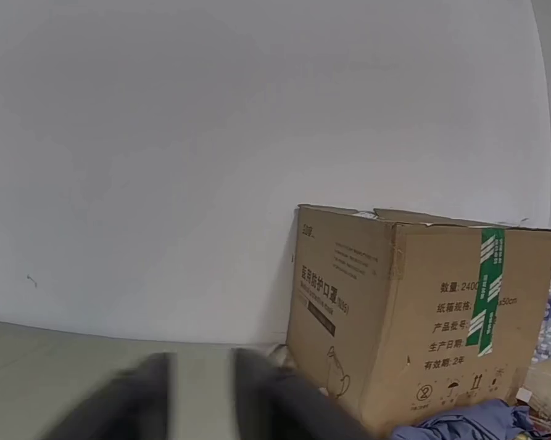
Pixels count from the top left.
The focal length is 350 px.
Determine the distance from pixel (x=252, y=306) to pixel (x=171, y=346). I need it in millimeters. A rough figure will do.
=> 314
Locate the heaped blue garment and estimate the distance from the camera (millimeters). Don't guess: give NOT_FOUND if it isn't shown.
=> (x=466, y=427), 593 millimeters
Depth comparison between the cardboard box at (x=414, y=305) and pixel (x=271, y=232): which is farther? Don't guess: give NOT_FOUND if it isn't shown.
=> pixel (x=271, y=232)
